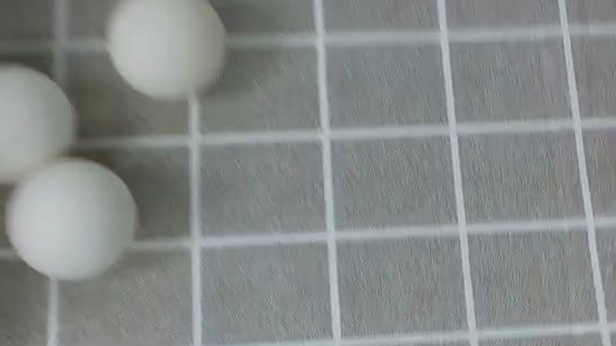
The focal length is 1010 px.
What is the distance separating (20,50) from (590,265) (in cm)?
22.5

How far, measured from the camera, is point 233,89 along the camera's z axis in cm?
38.3

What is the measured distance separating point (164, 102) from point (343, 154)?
69 mm

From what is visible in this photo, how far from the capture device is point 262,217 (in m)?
0.367

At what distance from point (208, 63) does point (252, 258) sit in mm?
71

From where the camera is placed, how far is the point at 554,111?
0.383 metres

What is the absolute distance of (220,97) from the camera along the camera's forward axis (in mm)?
382

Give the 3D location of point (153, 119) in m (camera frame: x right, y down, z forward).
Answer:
(-0.057, -0.019, 0.378)

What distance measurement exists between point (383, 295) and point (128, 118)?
0.374 feet

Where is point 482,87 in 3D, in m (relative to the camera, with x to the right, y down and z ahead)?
(0.067, -0.033, 0.385)

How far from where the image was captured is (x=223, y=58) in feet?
1.209

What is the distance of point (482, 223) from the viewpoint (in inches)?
14.51

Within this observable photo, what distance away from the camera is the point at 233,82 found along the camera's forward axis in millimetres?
384

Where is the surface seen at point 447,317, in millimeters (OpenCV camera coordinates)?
(50, 52, 357)

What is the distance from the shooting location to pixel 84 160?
1.132 feet

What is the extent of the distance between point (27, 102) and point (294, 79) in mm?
98

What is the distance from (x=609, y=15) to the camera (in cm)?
39.6

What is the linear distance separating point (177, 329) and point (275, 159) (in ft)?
0.234
